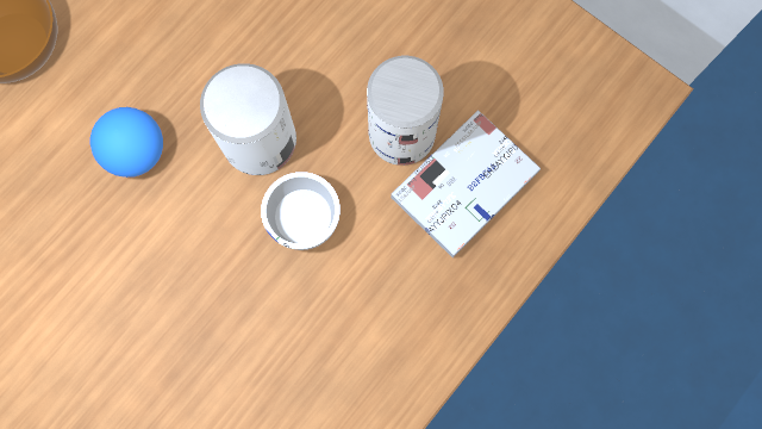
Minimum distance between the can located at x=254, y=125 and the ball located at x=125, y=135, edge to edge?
5.2cm

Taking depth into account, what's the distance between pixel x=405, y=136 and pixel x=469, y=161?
10.2cm

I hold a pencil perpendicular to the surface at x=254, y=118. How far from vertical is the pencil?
0°

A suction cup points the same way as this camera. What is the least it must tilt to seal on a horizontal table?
13°

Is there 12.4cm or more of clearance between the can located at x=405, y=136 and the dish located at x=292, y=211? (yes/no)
No

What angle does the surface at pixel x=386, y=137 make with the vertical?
0°

